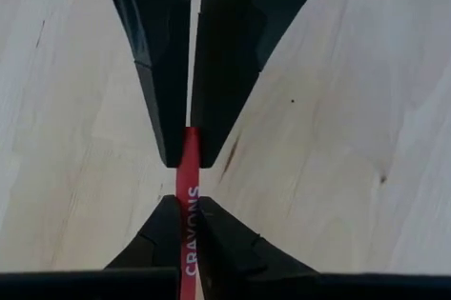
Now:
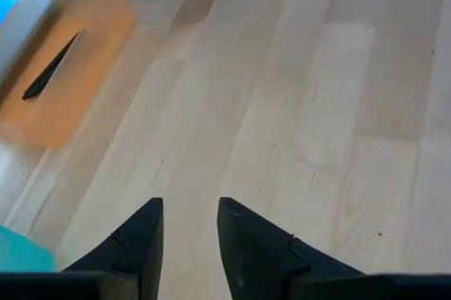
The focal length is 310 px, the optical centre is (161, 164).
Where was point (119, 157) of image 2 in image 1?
out of view
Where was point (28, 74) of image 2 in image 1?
out of view
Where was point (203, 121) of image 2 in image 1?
out of view
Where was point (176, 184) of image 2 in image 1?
[63, 54]
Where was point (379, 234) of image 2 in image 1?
[292, 102]
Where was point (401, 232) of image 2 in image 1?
[314, 98]
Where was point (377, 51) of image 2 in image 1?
out of view
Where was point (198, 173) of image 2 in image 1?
[90, 39]
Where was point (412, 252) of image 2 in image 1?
[321, 119]
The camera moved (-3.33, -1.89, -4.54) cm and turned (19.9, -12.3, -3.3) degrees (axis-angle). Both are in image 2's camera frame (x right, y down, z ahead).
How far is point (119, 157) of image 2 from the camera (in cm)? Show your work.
In image 1: out of view, so can't triangulate
Depth by eye ≈ 34.5 cm
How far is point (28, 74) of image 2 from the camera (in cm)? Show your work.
In image 1: out of view, so can't triangulate
Depth by eye ≈ 49.4 cm
